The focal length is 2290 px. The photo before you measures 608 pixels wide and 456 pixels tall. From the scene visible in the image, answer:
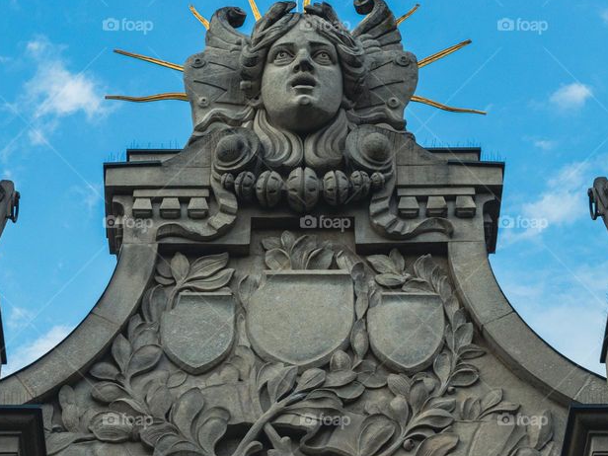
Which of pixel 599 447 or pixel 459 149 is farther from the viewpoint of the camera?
pixel 459 149

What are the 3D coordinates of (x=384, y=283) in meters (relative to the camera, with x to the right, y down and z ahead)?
(0.70, 0.49, 20.02)

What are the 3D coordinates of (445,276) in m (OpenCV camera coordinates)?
(1.25, 0.43, 20.17)

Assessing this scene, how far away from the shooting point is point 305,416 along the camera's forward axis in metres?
19.0

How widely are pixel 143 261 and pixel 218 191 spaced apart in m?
0.92

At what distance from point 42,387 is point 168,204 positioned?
6.97ft

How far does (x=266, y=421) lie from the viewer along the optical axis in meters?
18.9

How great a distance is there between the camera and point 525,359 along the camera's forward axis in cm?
1945

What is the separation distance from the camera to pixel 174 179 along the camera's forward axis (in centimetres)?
2045

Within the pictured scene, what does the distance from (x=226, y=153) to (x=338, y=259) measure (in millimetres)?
1371

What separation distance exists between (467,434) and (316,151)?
311 centimetres

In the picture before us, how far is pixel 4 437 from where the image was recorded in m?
17.6

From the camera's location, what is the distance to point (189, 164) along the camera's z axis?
2056 cm

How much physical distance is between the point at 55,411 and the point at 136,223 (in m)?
2.01

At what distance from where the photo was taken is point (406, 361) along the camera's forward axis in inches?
765

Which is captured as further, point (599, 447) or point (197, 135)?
point (197, 135)

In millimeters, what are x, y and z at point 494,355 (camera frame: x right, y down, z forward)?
(1631, 1098, 19657)

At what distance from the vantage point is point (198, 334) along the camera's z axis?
64.5 ft

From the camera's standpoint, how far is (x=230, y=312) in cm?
1983

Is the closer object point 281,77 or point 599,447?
point 599,447

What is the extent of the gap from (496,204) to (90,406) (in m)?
4.12
